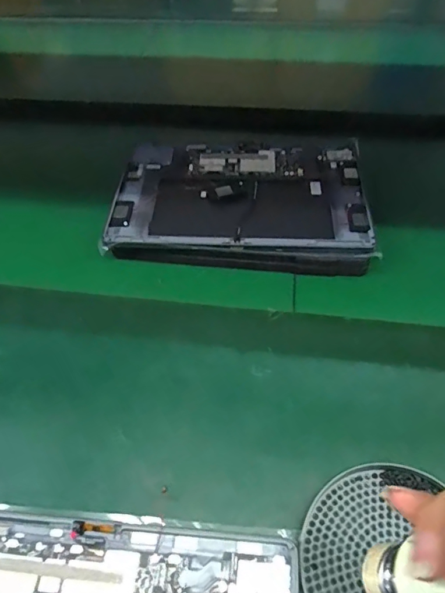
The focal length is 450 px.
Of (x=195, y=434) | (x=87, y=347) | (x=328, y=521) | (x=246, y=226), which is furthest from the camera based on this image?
(x=246, y=226)

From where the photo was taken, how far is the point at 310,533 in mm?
276

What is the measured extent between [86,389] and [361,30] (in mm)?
728

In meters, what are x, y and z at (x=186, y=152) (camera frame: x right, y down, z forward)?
(-0.040, -0.160, 0.497)

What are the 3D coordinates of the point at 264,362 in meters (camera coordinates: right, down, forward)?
(0.033, 0.052, 0.352)

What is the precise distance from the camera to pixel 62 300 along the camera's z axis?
1.289ft

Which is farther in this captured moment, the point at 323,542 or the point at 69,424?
the point at 69,424

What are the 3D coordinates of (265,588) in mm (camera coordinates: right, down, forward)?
(23, 160, 244)

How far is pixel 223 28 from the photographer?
2.592 feet

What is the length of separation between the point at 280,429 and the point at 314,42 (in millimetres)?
695

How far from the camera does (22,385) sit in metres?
0.356

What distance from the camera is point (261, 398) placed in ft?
1.112

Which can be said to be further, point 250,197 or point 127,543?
point 250,197

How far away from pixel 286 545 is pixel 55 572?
13.1cm

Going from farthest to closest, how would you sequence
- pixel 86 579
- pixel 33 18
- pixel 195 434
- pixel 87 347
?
pixel 33 18 > pixel 87 347 > pixel 195 434 > pixel 86 579

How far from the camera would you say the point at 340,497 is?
0.288 meters

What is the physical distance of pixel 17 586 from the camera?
248 mm

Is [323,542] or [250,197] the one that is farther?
[250,197]

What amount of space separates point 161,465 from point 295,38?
73.7cm

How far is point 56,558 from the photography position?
25.6 centimetres

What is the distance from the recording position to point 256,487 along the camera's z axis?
1.011ft

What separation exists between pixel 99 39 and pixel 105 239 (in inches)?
23.28

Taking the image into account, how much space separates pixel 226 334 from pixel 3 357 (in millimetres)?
184
